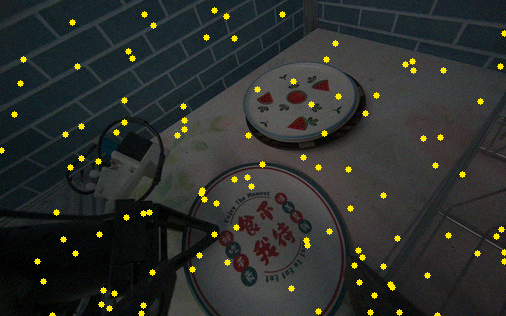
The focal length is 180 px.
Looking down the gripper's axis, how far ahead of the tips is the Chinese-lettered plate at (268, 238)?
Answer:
Roughly 10.8 cm.
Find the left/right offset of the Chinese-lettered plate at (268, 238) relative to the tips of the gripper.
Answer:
1.7 cm to the right.
